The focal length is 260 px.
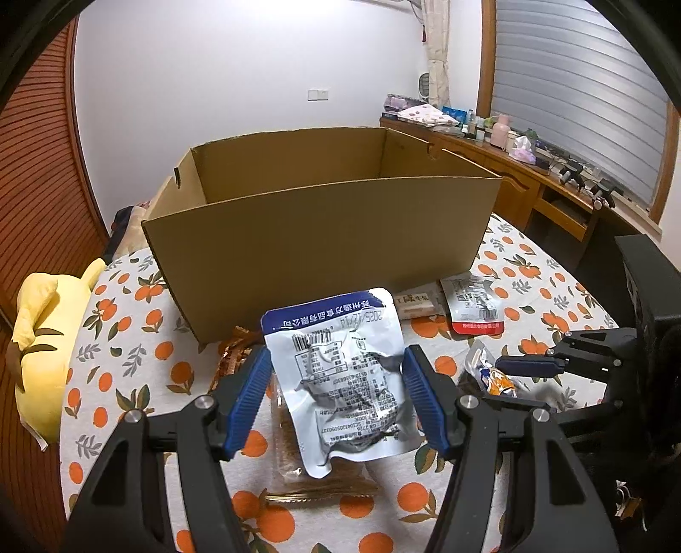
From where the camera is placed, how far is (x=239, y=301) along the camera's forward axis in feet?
0.607

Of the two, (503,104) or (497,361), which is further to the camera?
(503,104)

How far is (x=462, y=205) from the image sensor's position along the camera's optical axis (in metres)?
0.207

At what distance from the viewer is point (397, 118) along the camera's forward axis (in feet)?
5.669

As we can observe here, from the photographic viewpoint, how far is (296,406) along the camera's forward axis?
0.105 m

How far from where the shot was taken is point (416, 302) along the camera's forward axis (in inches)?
8.94

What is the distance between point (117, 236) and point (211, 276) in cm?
88.4

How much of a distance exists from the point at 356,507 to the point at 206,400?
0.119 meters

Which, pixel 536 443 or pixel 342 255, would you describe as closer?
pixel 536 443

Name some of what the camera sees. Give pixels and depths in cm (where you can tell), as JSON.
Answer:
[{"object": "yellow plush", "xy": [38, 345]}, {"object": "blue top band", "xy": [326, 311]}, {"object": "open cardboard box", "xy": [324, 226], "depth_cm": 16.9}]

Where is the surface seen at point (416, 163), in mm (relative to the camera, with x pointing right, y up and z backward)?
(105, 163, -321)

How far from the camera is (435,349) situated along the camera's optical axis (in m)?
0.207

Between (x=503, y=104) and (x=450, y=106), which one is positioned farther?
(x=450, y=106)

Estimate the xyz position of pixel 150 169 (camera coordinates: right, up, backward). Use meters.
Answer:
(-1.405, 0.843, -1.435)

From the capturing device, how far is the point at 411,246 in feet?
0.712

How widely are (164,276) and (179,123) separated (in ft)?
6.328

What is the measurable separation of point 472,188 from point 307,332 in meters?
0.186

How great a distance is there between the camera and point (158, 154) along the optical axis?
4.603 ft
